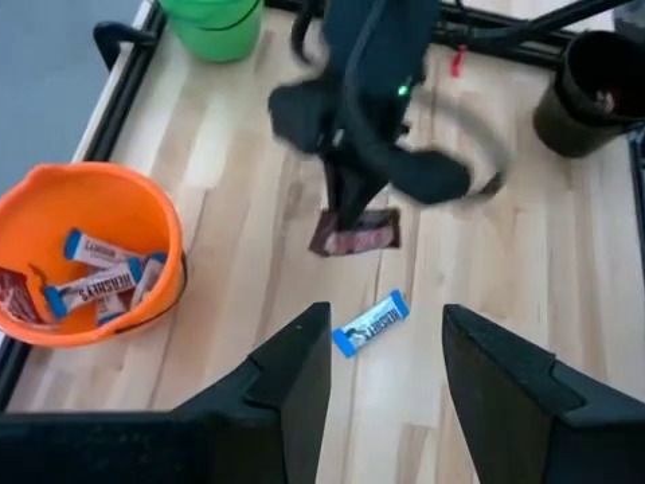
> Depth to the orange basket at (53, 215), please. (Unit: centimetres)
43.7 centimetres
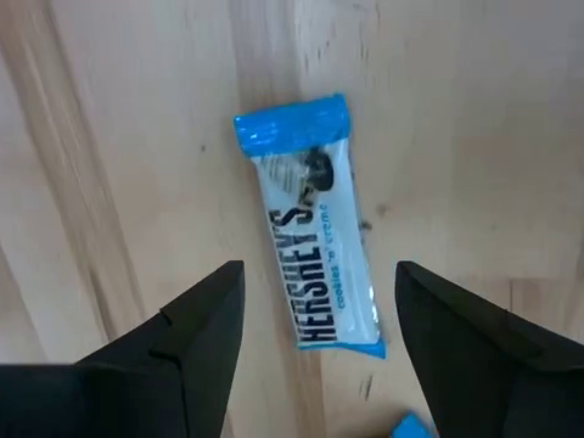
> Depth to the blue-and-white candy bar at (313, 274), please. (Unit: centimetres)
13.1 centimetres
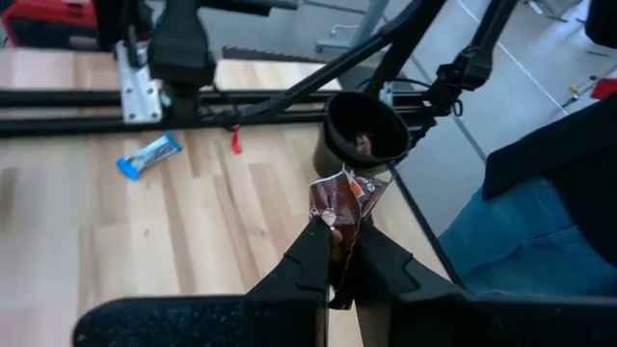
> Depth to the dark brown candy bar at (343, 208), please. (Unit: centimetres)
10.0 centimetres
